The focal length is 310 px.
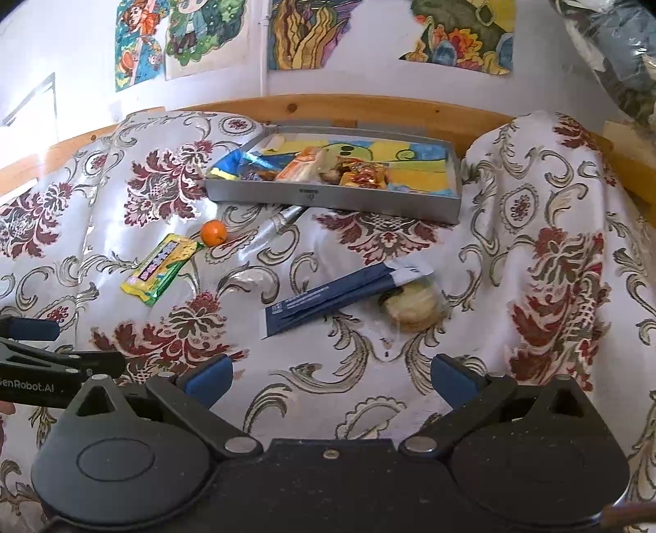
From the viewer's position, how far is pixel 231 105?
0.559m

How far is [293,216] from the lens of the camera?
0.388m

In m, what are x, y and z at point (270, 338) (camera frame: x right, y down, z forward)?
(-0.056, 0.051, 0.276)

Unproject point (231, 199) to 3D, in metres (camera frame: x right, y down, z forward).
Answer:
(-0.143, -0.120, 0.411)

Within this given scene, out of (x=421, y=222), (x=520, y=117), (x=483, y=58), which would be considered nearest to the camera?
(x=421, y=222)

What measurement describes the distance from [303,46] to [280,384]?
660 millimetres

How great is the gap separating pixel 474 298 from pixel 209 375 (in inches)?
10.33

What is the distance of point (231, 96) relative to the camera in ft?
2.007

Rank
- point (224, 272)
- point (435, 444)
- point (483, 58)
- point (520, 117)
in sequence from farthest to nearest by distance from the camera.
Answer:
point (483, 58) → point (520, 117) → point (224, 272) → point (435, 444)

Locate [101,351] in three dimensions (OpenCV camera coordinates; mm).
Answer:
(-144, 43, 149)

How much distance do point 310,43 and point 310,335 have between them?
24.01 inches

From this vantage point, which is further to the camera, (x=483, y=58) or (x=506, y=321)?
(x=483, y=58)

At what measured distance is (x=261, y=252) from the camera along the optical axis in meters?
0.330

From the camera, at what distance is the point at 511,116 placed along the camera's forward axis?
444 millimetres

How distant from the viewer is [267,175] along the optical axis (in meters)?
0.431

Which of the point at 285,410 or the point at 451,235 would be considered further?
the point at 451,235

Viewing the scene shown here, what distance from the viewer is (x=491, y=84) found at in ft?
1.537

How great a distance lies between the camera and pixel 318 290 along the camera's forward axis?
11.93 inches

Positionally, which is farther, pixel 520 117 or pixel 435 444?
pixel 520 117

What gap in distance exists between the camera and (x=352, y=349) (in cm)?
25.4

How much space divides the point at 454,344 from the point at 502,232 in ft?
0.539

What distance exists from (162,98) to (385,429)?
35.85 inches

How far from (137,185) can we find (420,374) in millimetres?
459
